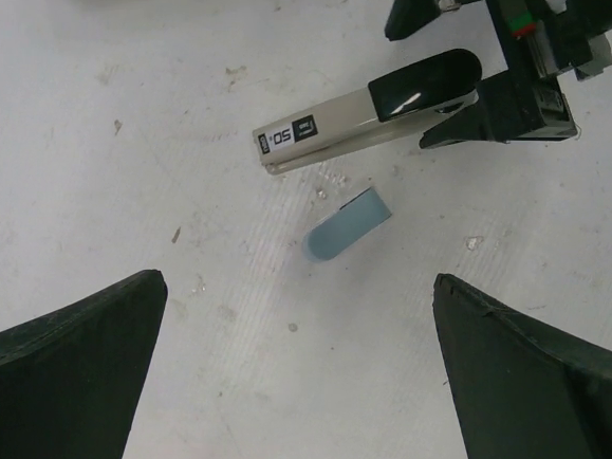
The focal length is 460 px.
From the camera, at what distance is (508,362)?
0.301 feet

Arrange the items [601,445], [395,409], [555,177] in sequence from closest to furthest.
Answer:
[601,445], [555,177], [395,409]

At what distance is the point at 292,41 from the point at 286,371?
0.240m

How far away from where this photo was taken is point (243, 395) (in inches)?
13.59

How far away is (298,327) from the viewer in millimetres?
338

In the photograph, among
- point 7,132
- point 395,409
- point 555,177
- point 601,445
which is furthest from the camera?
point 7,132

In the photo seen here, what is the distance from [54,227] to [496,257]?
1.085 ft

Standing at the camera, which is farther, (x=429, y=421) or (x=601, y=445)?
(x=429, y=421)

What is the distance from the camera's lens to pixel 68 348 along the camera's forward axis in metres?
0.093

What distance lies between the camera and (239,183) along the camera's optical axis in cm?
33.7

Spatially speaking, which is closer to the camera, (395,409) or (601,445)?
(601,445)

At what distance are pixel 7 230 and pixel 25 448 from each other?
33.6cm

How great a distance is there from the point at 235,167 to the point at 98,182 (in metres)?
0.106

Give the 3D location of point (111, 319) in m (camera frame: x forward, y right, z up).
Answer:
(0.112, -0.047, -0.022)

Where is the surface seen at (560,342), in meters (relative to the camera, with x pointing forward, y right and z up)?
(0.089, 0.050, -0.022)

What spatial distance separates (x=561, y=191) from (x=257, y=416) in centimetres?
27.3

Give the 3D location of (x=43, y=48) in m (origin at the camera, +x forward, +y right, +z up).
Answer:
(0.347, -0.198, 0.137)

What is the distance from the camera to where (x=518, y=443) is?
87 millimetres

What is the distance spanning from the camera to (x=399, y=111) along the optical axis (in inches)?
10.58

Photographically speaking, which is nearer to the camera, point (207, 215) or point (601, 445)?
point (601, 445)

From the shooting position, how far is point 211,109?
13.22 inches

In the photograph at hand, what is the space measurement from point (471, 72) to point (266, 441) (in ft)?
0.958

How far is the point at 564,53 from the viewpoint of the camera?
0.504 feet
